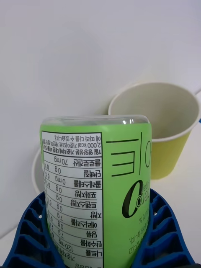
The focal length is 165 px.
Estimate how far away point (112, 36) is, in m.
0.349
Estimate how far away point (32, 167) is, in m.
0.352
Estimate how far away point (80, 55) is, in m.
0.332
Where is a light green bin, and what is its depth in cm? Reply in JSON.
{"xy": [163, 125], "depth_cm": 48.4}
